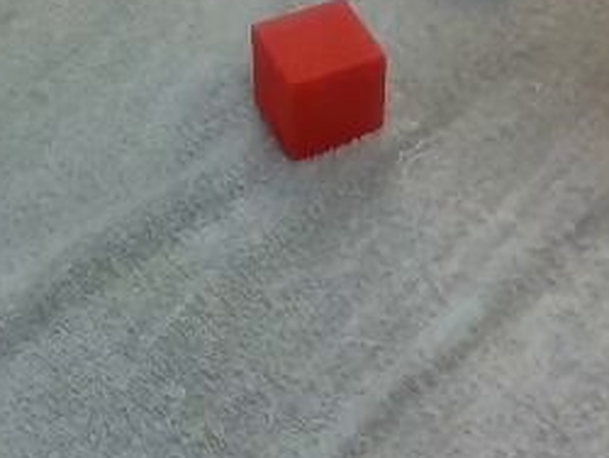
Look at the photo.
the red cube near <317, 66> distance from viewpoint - 54.5 cm
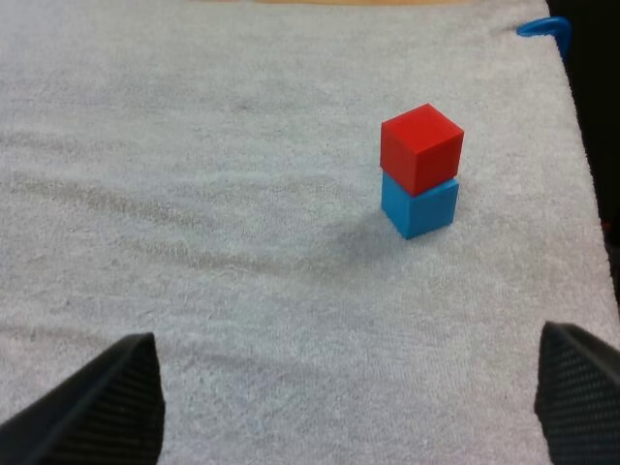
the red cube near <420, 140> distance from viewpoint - 38.0 cm
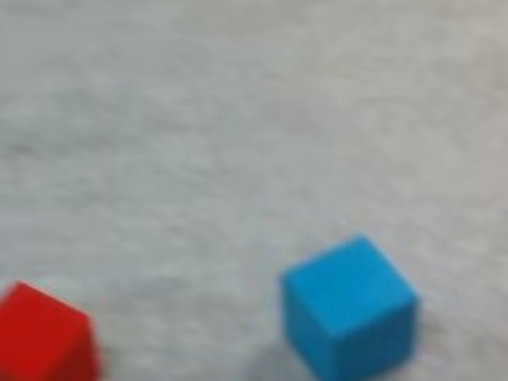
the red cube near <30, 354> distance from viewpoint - 42.6 cm
